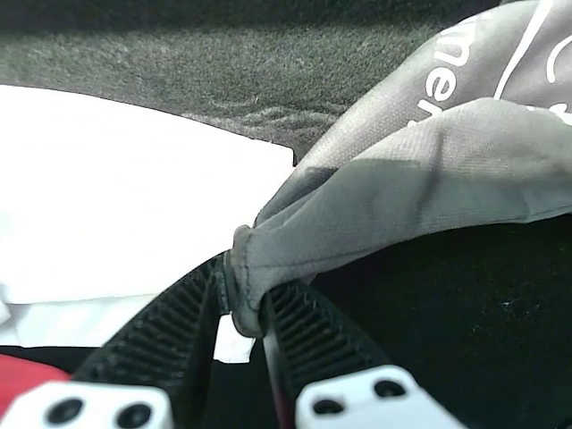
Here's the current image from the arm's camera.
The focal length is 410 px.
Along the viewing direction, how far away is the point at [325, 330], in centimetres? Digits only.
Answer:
10.0
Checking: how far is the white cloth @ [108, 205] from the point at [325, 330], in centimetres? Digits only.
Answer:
14.3
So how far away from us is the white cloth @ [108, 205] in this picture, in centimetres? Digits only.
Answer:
20.1
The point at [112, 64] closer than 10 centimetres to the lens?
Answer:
no
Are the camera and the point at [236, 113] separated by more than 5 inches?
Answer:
yes
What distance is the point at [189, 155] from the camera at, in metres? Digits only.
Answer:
0.193
